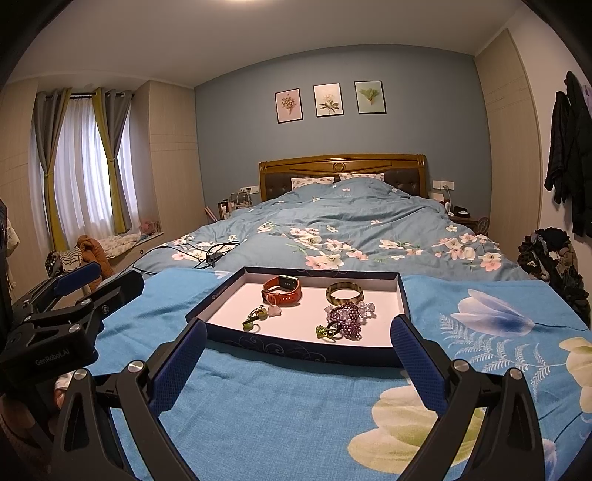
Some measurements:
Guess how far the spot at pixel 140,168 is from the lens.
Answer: 2.057 m.
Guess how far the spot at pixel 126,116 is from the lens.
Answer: 1.698 m.
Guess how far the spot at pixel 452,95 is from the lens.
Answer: 1.528 m.
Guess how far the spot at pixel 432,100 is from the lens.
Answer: 1.641 m.
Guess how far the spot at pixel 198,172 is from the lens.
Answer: 2.718 m.
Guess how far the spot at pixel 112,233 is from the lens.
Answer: 1.936 m.
